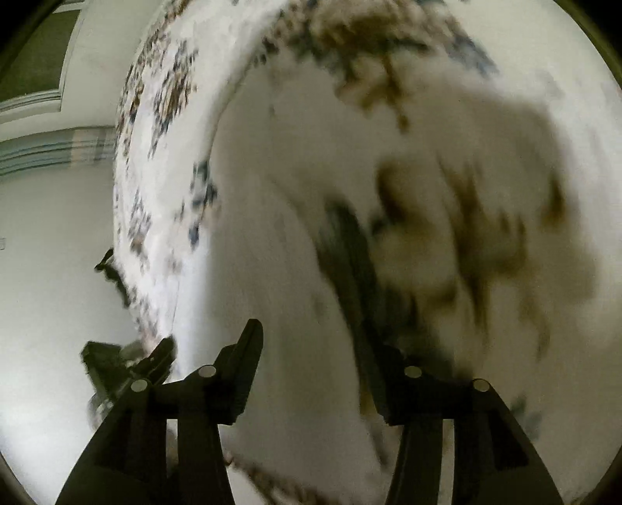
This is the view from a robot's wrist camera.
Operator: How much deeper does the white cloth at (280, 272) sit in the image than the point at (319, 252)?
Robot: 1.1 inches.
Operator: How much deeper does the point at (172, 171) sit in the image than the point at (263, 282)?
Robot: 4.3 inches.
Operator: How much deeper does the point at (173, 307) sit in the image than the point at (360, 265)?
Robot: 9.2 inches.
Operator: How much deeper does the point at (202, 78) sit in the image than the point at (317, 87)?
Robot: 3.8 inches.
